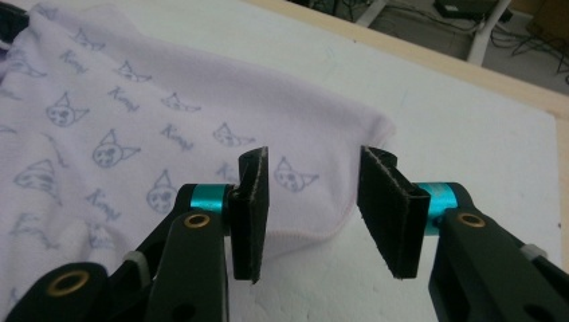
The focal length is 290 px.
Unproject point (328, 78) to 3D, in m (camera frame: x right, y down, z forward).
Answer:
(0.040, -0.075, 0.266)

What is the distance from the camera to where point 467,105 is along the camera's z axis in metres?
0.258

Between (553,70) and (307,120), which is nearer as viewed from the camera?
(307,120)

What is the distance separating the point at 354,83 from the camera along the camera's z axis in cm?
26.4

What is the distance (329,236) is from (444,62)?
26.5 cm

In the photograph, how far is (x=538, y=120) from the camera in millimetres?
254

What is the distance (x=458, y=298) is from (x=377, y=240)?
0.028 m

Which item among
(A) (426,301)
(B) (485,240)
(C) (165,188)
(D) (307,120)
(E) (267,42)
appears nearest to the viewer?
(B) (485,240)

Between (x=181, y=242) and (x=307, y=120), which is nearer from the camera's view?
(x=181, y=242)

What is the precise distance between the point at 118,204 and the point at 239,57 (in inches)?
6.69

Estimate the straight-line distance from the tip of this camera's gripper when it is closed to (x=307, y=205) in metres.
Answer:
0.076

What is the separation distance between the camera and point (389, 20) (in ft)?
5.509

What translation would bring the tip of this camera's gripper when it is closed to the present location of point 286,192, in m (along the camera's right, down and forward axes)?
(-0.007, 0.014, 0.077)

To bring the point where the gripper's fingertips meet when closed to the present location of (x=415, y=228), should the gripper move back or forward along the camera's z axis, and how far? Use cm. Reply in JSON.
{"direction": "back", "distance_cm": 4.0}

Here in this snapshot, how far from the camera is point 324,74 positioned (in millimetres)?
269

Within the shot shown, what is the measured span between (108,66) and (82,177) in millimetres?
108

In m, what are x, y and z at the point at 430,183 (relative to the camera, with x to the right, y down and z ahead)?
(0.041, 0.006, 0.082)

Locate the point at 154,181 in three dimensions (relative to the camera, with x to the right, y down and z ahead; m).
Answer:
(-0.083, 0.014, 0.187)

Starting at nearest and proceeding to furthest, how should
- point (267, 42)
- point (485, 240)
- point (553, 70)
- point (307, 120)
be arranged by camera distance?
point (485, 240), point (307, 120), point (267, 42), point (553, 70)

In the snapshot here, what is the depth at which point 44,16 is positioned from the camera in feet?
0.817

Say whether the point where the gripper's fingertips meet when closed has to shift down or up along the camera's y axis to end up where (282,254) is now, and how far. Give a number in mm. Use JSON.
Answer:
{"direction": "down", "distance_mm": 46}

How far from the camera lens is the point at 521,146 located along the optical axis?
232 mm

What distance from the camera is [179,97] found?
0.776ft

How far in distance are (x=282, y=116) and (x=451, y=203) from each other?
0.170m

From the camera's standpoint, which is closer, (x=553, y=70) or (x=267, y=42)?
(x=267, y=42)

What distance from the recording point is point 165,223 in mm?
74

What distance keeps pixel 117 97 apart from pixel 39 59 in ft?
0.233
